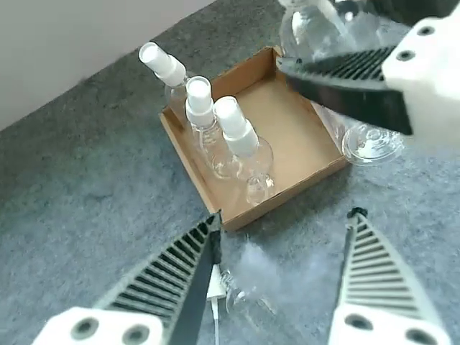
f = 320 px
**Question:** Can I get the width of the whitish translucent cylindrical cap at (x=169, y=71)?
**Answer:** 1.9 centimetres

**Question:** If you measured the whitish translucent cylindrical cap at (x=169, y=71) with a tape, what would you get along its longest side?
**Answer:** 4.3 centimetres

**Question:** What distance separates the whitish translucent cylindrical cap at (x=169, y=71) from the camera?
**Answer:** 27.1 centimetres

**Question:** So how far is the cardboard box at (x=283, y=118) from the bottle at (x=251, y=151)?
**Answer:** 13.9 centimetres

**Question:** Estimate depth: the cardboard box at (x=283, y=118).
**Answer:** 37.3 centimetres

